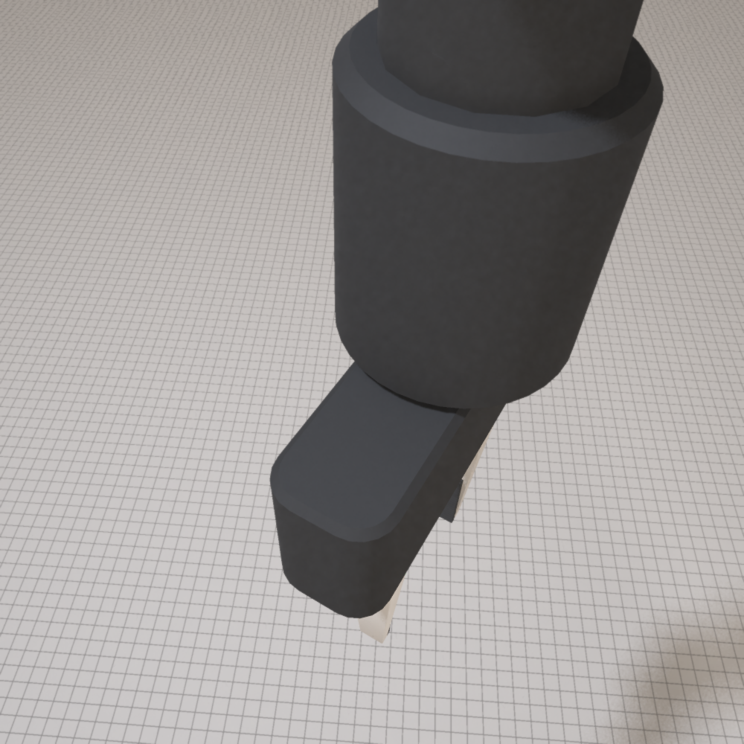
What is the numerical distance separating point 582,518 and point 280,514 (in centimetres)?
133.2

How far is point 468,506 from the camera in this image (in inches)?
55.32

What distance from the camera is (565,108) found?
116 mm

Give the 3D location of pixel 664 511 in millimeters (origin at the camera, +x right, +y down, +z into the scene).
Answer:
(560, 268, 1406)

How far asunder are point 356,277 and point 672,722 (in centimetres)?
124.5

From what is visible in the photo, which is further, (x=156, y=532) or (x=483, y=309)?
(x=156, y=532)

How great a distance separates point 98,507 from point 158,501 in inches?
4.35

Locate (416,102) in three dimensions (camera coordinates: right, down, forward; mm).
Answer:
(7, -43, 116)

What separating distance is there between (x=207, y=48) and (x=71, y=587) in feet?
6.928

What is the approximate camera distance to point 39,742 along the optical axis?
1.111m

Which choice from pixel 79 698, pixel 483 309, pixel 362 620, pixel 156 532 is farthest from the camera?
pixel 156 532

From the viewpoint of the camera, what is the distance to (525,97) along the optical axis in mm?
112

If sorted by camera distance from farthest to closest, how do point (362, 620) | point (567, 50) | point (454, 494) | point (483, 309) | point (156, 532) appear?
point (156, 532)
point (454, 494)
point (362, 620)
point (483, 309)
point (567, 50)

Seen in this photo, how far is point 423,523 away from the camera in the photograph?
0.570 ft

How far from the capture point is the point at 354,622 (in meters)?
1.247

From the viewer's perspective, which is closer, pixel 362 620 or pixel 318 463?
pixel 318 463

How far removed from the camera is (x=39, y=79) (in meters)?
2.511

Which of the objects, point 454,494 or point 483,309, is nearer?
point 483,309

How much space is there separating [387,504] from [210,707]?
1.151m

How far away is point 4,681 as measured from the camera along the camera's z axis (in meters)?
1.171

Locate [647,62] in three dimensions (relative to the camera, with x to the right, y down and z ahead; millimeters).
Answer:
(48, -54, 127)

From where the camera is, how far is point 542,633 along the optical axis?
124.0cm

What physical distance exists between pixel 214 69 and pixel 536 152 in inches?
108.03
